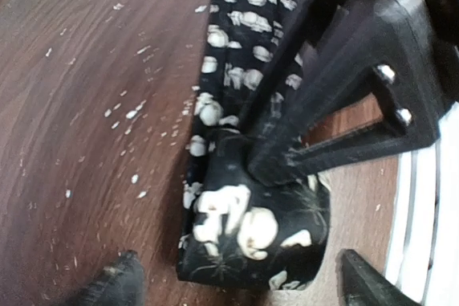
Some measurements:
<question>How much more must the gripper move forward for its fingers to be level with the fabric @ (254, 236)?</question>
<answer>7 mm</answer>
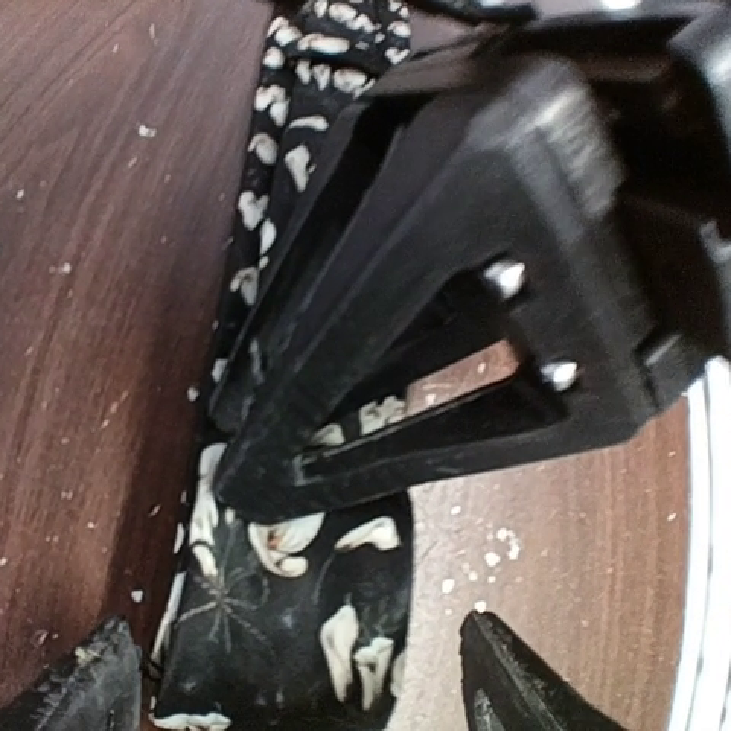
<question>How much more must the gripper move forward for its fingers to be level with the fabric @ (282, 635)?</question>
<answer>6 mm</answer>
